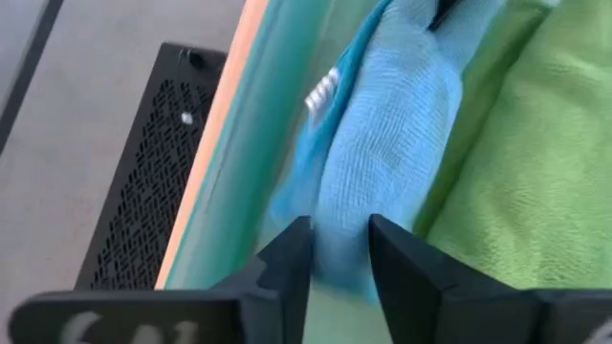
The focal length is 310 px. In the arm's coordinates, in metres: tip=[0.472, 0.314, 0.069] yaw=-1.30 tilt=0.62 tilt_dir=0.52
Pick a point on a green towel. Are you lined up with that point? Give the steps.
Green towel: pixel (521, 163)
Going straight down, the gripper lands at: (337, 229)
Gap right in the image ≈ 0.072 m
Gap up in the image ≈ 0.026 m
Image right, in the arm's axes = (cos(yaw), sin(yaw)) = (cos(-1.30), sin(-1.30)) = (0.267, -0.964)
Image up, in the arm's axes = (-sin(yaw), cos(yaw)) = (0.964, 0.267)
Move = gap right · image right + gap up · image up = 0.072 · (0.267, -0.964) + 0.026 · (0.964, 0.267) = (0.044, -0.062) m
Target = tip + move = (0.472, 0.314) + (0.044, -0.062) = (0.516, 0.252) m
Distance to move = √(0.044² + (-0.062)²) = 0.076 m
Lined up (within 0.02 m)? 0.076 ≥ 0.02, so no
